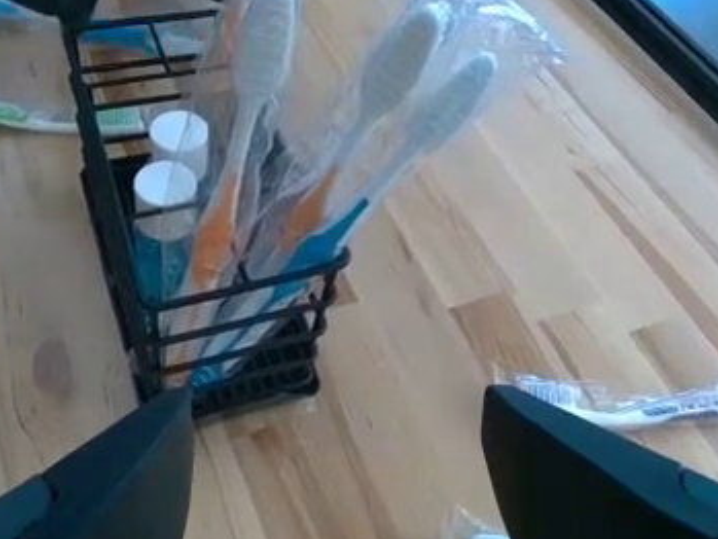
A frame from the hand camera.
Question: Is the white toothbrush at 266,40 left or right of the gripper, and by how much? A rough figure will do.
Answer: Left by 15 millimetres.

Question: to point at the white cap at 180,130 how must the gripper move in left right and up down
A rough figure will do.
Answer: Left by 52 millimetres / up by 25 millimetres.

Question: depth from camera for the white cap at 180,130
A rough figure will do.
Answer: 256 millimetres.

Question: How far should the end effector advance along its axis to be level with the white toothbrush at 266,40? A rough figure will do.
Answer: 77 millimetres.

Question: In the camera on the hand, the white toothbrush at 266,40 is how much up or down from the gripper center line? A rough figure will do.
Answer: Up by 57 millimetres.

